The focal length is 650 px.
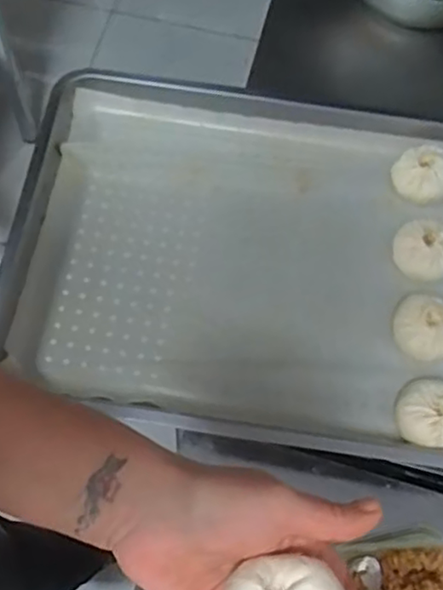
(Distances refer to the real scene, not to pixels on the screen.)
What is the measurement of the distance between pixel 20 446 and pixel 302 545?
154 millimetres

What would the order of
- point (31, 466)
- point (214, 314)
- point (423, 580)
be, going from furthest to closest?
point (214, 314)
point (423, 580)
point (31, 466)

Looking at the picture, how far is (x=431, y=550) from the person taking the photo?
56.5cm

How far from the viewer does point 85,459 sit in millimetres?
322

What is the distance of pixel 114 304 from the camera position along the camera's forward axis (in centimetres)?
67.8

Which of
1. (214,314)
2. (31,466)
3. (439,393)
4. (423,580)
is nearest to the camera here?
(31,466)

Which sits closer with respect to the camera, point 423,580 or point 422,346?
point 423,580

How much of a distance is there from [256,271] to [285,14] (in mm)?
407

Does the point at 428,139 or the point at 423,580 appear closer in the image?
the point at 423,580

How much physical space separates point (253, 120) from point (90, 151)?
0.192m

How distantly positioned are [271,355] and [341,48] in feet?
1.565

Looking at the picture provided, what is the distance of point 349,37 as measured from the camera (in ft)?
2.955

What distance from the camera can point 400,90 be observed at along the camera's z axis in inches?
34.66

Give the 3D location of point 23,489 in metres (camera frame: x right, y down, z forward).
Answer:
(-0.100, 0.098, 0.323)

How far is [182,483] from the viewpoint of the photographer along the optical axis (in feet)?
1.037

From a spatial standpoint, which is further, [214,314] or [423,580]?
[214,314]

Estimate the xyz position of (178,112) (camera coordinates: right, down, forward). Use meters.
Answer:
(-0.051, -0.213, 0.773)

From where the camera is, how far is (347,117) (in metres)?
0.765

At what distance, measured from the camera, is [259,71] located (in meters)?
0.873

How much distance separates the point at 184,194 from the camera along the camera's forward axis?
0.732 metres

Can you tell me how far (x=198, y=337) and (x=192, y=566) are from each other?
1.149ft

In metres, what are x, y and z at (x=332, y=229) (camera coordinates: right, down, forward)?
(0.123, -0.072, 0.733)

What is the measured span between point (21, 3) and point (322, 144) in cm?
161.3
